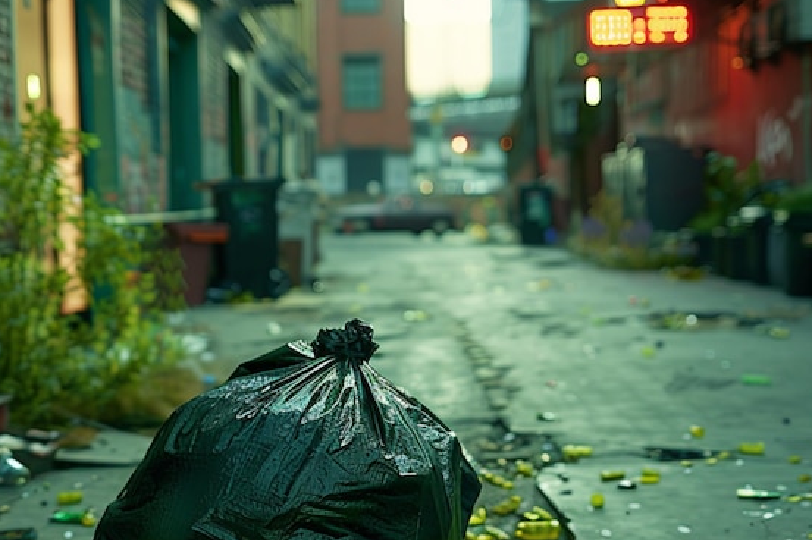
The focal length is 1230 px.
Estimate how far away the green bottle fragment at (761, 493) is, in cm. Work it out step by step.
Endpoints: (735, 492), (780, 495)
Real size: about 15.3 cm
Size in the image = sqrt((780 - 735)^2 + (495 - 492)^2) = 45 px
Depth = focal length * real size / size in the image = 1230 * 15.3 / 45 = 418.2 cm
